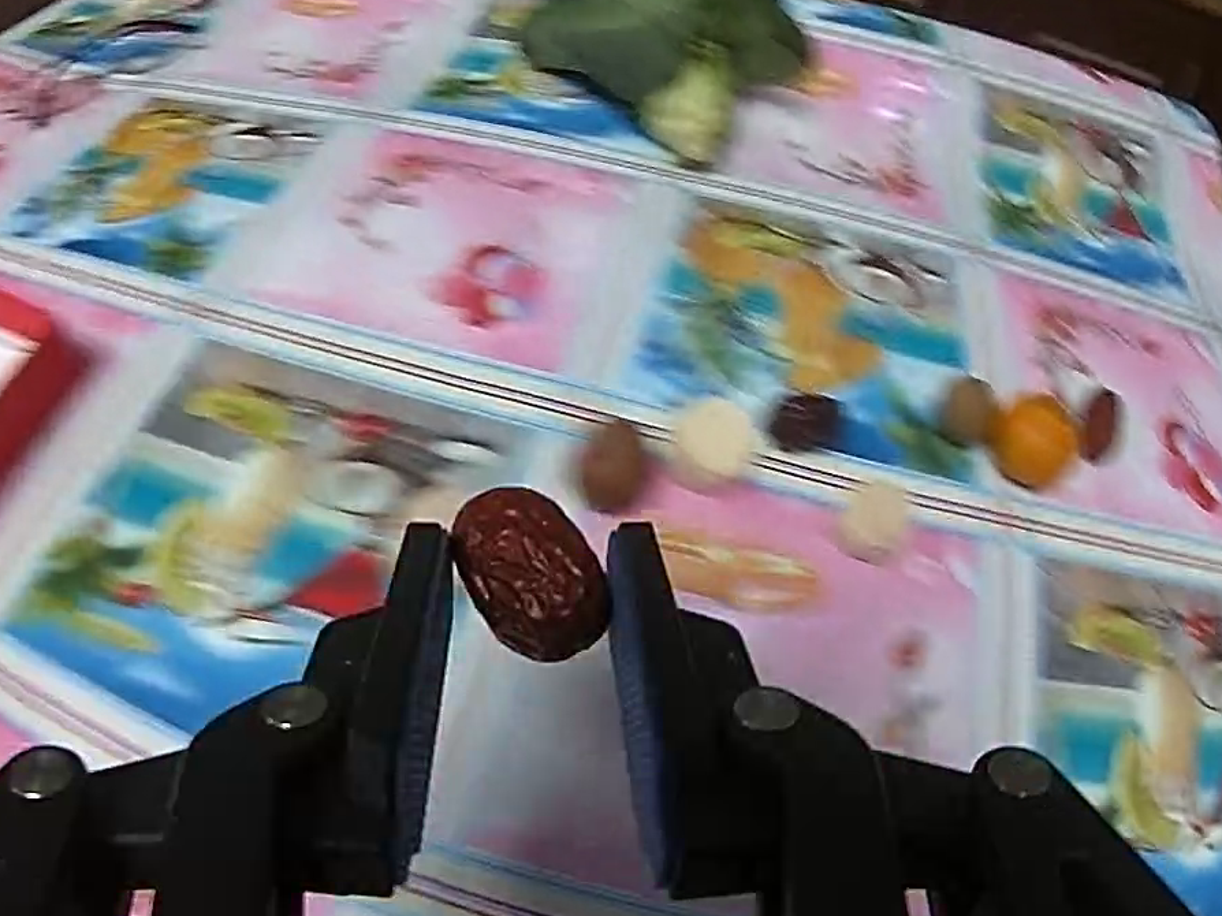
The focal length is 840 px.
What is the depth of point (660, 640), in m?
0.09
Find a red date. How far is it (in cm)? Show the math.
Position in the image: (535, 589)
Edge pixels: (481, 493), (579, 652)
Size in the image = √((579 - 481)² + (652 - 493)²) = 187 px
True size ≈ 2.7 cm
Distance = focal length × true size / size in the image = 840 × 2.7 / 187 = 12.1 cm
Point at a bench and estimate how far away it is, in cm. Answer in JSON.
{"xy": [805, 667], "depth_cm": 20.0}
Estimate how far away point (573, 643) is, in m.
0.11
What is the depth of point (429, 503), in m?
0.23
